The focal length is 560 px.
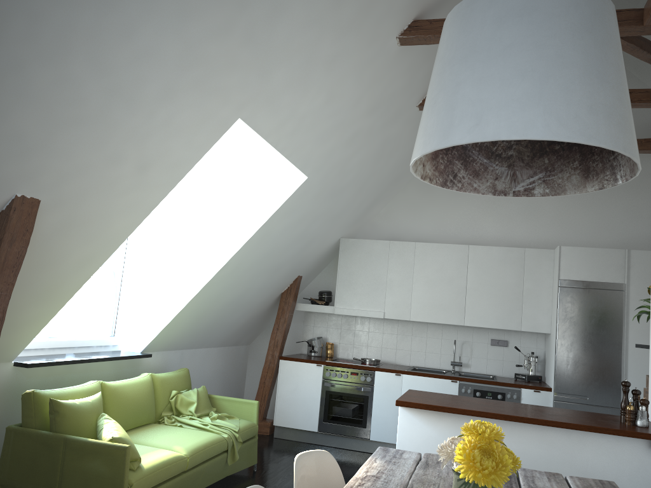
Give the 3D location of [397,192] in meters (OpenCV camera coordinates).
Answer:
(0.91, -0.65, 7.08)

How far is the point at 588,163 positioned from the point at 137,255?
164 inches

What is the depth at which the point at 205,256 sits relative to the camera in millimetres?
4978

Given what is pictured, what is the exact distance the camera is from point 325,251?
265 inches

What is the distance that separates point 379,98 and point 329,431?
3.62 meters

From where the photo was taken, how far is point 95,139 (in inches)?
108

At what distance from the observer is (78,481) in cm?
321

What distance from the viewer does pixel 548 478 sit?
103 inches

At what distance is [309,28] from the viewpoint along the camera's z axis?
330 cm

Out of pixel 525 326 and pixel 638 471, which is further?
pixel 525 326

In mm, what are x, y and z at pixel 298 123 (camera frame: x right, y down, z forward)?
(-193, -861, 4030)

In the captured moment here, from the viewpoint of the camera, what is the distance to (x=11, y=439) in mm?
3357

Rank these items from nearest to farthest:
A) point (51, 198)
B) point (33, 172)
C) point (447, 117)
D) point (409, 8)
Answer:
point (447, 117) → point (33, 172) → point (51, 198) → point (409, 8)

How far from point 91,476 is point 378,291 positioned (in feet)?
13.0

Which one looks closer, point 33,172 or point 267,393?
point 33,172

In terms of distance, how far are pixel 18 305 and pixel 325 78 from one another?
2382 mm

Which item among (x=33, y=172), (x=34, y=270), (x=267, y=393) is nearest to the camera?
(x=33, y=172)

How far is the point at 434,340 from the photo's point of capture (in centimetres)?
675

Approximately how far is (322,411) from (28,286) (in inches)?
150

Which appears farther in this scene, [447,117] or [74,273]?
[74,273]

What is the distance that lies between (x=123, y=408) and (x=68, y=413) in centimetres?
76

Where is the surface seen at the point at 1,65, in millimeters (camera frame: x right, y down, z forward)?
(-1215, -669, 2115)

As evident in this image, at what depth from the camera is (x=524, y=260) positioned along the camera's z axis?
20.3 feet
